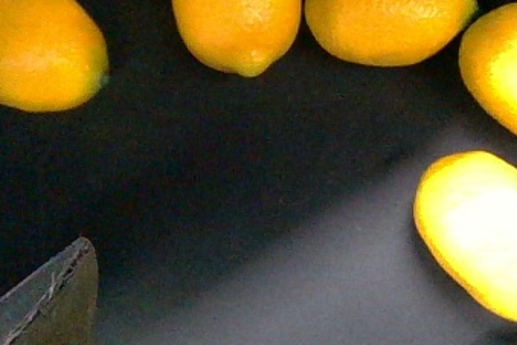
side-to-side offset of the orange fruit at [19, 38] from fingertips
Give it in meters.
Left: 0.143 m
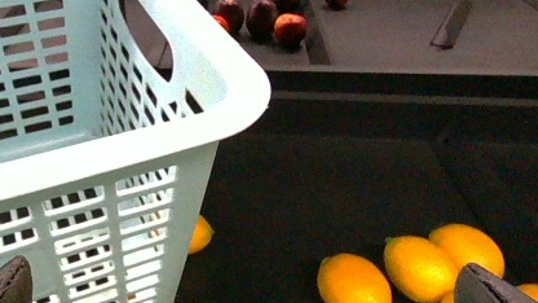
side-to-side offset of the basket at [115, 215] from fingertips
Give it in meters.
Left: 0.046 m
